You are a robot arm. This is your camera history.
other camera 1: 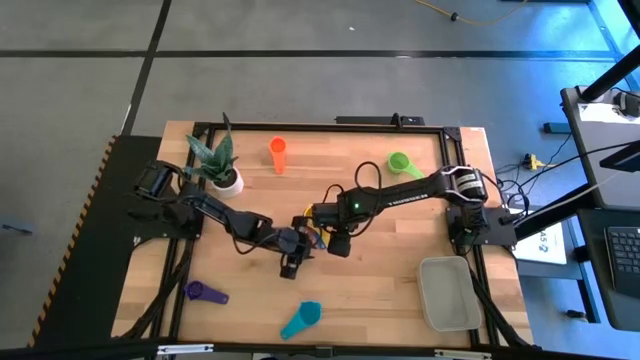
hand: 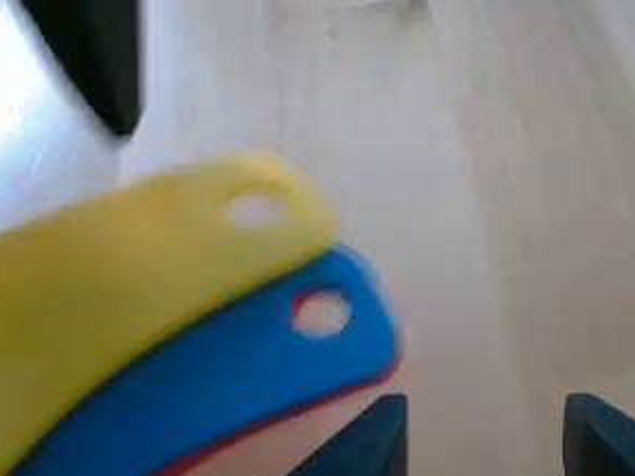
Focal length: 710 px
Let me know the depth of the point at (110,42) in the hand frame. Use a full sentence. Relative to the camera, the point at (110,42) in the hand frame sits at a depth of 4.5 inches.
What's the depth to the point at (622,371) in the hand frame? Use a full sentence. Relative to the camera, the point at (622,371) in the hand frame sits at a depth of 5.6 inches.
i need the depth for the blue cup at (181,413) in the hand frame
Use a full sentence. The distance from the camera to the blue cup at (181,413) in the hand frame is 4.2 inches.
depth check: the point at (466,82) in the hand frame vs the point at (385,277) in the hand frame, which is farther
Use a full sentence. Ranking the point at (466,82) in the hand frame and the point at (385,277) in the hand frame by depth, the farther comes out as the point at (466,82) in the hand frame.
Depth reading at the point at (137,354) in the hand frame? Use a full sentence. The distance from the camera to the point at (137,354) in the hand frame is 4.3 inches.
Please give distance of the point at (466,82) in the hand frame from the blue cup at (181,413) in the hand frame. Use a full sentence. The point at (466,82) in the hand frame and the blue cup at (181,413) in the hand frame are 5.1 inches apart.
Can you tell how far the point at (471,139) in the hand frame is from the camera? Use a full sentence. The point at (471,139) in the hand frame sits 7.3 inches from the camera.
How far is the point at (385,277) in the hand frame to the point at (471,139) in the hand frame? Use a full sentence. Measured in 3D, the distance from the point at (385,277) in the hand frame to the point at (471,139) in the hand frame is 1.8 inches.
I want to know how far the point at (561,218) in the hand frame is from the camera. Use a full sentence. Seen from the camera, the point at (561,218) in the hand frame lies at a depth of 6.5 inches.
